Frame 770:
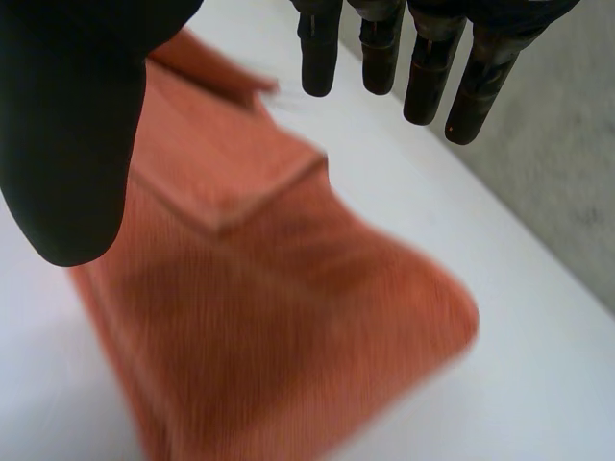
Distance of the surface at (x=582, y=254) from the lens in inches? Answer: 21.2 inches
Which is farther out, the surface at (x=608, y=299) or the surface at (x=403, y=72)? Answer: The surface at (x=403, y=72)
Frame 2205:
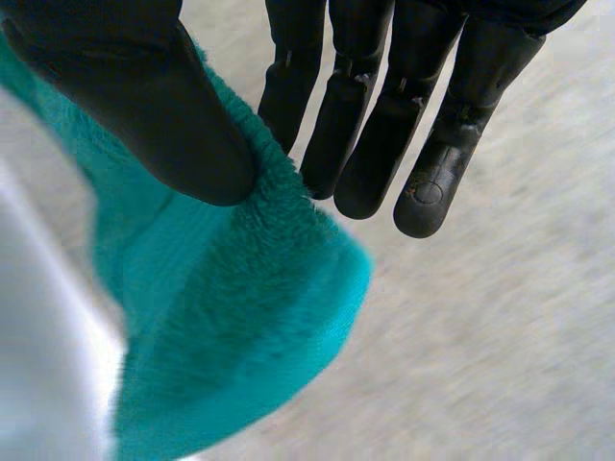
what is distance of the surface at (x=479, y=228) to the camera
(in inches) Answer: 21.1 inches
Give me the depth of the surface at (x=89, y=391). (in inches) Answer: 18.3 inches
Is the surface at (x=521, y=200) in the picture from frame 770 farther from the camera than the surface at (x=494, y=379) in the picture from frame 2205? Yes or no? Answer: Yes
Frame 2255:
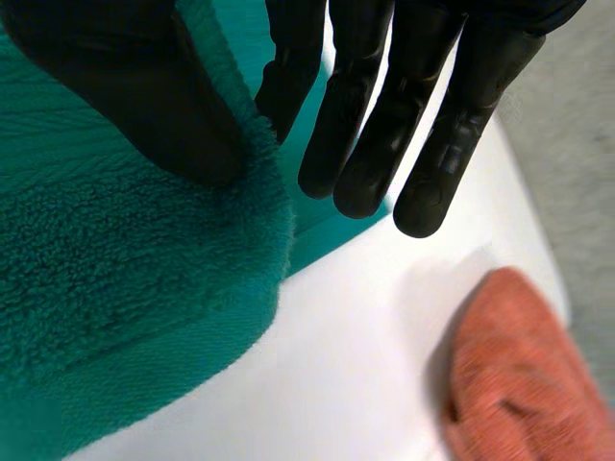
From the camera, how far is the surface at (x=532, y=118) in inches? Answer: 21.6 inches
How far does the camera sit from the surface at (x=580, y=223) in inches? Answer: 21.8 inches
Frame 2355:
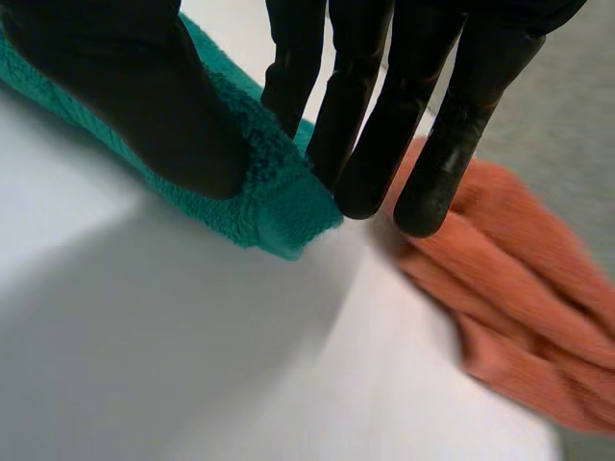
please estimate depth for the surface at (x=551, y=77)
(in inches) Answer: 20.5 inches
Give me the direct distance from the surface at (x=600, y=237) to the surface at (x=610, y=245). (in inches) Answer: 0.8 inches
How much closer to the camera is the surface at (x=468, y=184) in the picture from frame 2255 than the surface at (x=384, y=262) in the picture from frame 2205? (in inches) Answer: 5.7 inches
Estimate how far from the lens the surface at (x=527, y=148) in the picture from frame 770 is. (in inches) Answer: 22.6 inches
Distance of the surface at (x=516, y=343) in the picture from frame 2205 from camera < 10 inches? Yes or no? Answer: No
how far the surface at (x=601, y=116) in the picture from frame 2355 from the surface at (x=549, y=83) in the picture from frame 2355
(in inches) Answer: 3.3 inches
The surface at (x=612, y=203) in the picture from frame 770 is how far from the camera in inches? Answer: 20.0 inches
